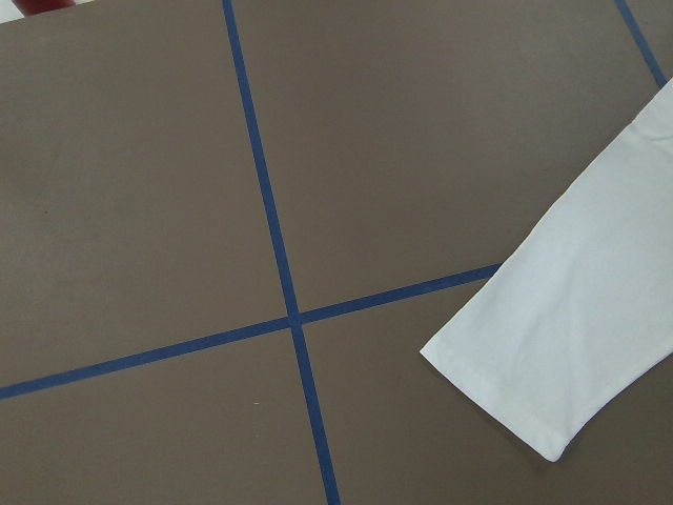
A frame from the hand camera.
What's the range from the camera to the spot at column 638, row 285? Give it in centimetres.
41.8 centimetres
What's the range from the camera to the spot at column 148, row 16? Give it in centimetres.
52.2 centimetres
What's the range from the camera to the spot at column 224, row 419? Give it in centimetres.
40.2 centimetres
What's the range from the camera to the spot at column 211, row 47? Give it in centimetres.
50.7 centimetres
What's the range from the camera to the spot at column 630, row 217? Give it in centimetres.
43.6 centimetres
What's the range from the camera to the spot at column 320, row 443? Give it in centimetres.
39.3 centimetres
